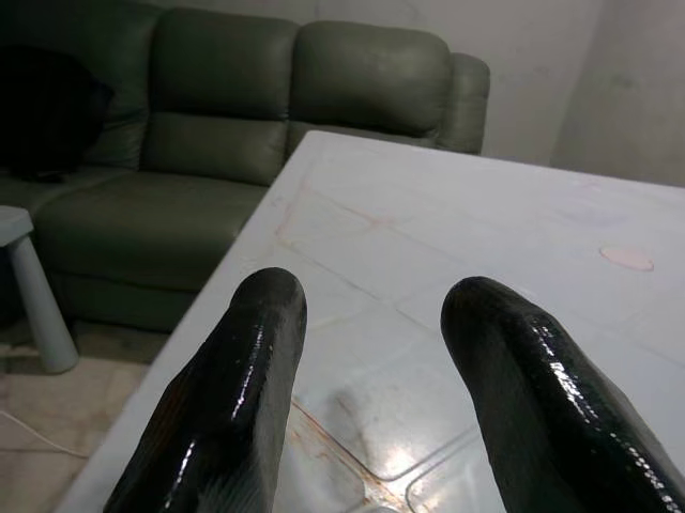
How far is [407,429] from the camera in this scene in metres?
0.211

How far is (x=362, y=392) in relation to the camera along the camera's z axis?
228 mm

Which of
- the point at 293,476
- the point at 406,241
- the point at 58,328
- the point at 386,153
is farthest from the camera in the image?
the point at 58,328

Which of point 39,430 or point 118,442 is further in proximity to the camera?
point 39,430

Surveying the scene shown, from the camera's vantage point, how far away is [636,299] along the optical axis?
368 millimetres

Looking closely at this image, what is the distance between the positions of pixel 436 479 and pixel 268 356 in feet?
0.512

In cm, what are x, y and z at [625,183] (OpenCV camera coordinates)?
(52.4, -13.9, 80.3)

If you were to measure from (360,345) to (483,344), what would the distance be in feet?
0.601

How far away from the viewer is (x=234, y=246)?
355mm

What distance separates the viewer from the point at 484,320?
0.274 feet

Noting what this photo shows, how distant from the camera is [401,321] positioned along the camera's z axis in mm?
292

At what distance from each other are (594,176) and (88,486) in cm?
89.3

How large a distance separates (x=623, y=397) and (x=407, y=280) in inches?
10.96

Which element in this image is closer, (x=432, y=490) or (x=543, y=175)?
(x=432, y=490)

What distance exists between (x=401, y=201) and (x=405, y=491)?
37.4 centimetres

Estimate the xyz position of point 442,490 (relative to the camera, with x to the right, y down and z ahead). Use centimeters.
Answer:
(4.2, 10.0, 18.5)

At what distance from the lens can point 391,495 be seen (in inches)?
7.07

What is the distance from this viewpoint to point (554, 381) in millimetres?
64

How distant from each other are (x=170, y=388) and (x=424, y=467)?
0.524 ft

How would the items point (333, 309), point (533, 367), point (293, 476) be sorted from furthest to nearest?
point (333, 309), point (293, 476), point (533, 367)

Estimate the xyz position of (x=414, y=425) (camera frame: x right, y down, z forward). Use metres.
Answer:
(0.034, 0.084, 0.214)

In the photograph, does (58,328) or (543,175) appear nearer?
(543,175)

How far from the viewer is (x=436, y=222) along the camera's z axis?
0.464 meters
